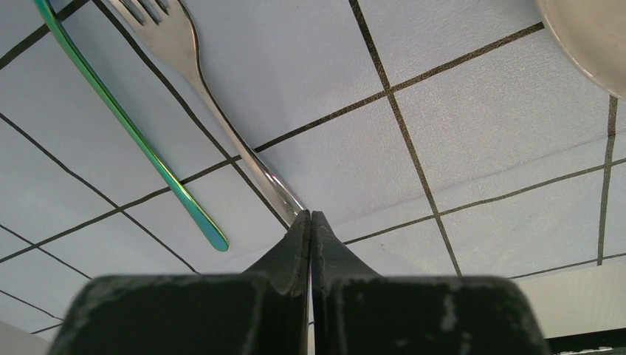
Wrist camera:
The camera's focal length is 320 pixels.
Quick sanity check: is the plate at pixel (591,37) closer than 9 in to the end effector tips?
yes
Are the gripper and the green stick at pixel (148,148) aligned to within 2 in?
no
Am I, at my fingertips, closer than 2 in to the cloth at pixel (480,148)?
no
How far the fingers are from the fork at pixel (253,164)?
1.5 in
